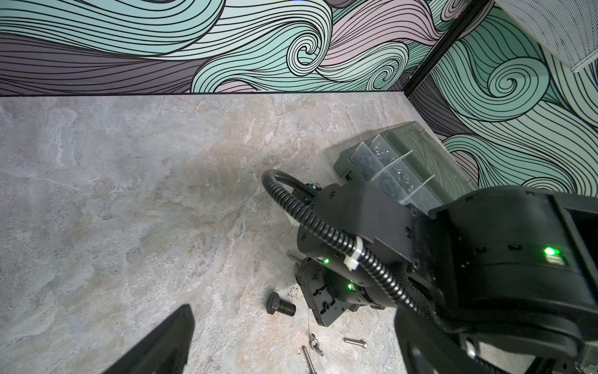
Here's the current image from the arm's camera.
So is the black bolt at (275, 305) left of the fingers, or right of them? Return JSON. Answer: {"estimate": "left"}
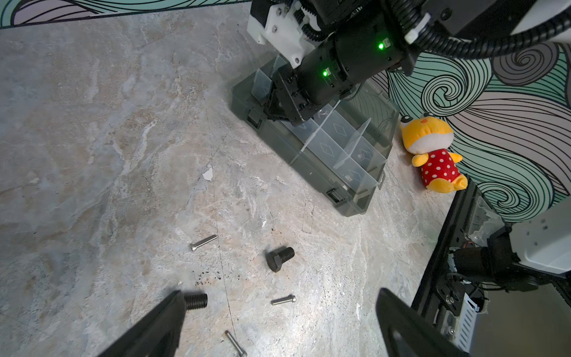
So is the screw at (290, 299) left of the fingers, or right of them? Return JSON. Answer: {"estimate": "right"}
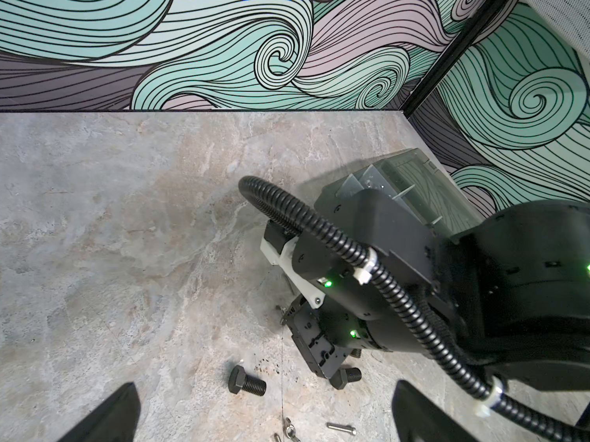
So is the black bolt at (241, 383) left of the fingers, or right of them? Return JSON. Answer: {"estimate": "left"}
